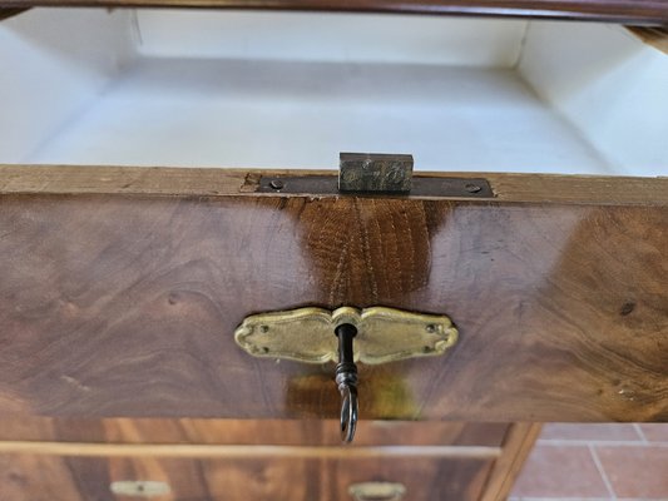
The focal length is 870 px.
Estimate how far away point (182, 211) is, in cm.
28.8
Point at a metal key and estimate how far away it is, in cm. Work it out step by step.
Position in the image: (347, 380)
Edge pixels: (345, 323), (349, 442)
Size in pixels = √((349 − 345)² + (442 − 323)²) = 119 px
Physical size ≈ 4.2 cm
Distance = focal length × physical size / size in pixels = 870 × 4.2 / 119 = 30.7 cm
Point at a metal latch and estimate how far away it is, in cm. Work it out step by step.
Position in the image: (377, 180)
Edge pixels: (262, 178), (488, 183)
Size in pixels = √((488 − 262)² + (183 − 178)²) = 226 px
Physical size ≈ 7.5 cm
Distance = focal length × physical size / size in pixels = 870 × 7.5 / 226 = 28.9 cm
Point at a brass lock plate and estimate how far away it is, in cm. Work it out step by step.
Position in the image: (367, 342)
Edge pixels: (234, 335), (455, 335)
Size in pixels = 455 − 234 = 221 px
Physical size ≈ 8.1 cm
Distance = focal length × physical size / size in pixels = 870 × 8.1 / 221 = 31.9 cm
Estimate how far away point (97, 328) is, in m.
0.32
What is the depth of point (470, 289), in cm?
30.9
